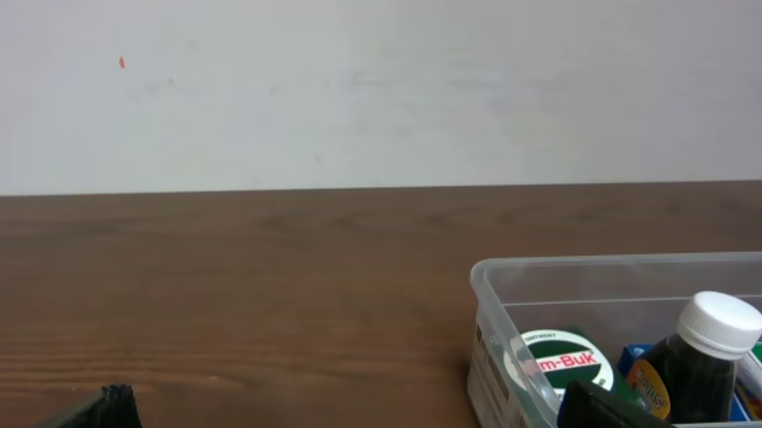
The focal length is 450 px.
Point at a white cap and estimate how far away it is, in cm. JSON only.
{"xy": [723, 323], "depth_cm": 20.5}
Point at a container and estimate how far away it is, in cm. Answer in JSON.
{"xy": [619, 296], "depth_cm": 29.7}
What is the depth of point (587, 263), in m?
0.282
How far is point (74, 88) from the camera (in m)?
0.521
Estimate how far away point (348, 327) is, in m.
0.370
